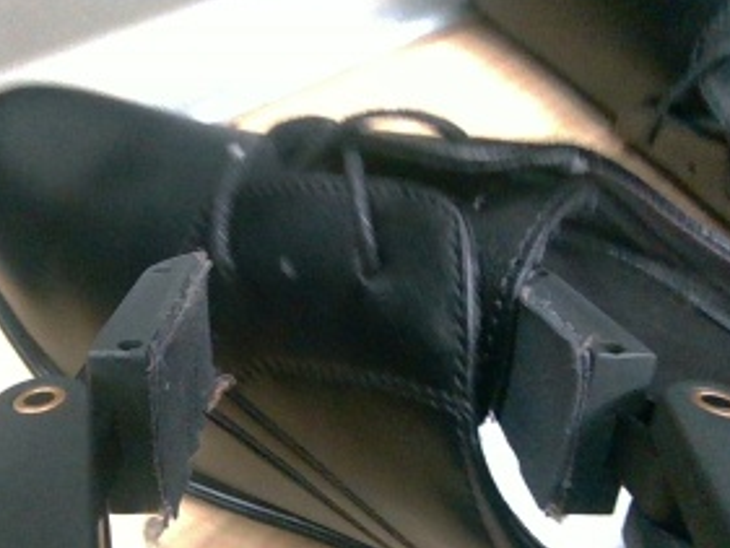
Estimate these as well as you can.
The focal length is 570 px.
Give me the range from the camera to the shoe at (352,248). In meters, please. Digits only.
0.097
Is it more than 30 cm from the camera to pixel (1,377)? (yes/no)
no
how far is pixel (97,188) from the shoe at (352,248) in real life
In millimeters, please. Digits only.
67
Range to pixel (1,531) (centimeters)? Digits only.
4.6
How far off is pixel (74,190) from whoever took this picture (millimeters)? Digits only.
127
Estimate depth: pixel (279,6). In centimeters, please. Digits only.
28.1
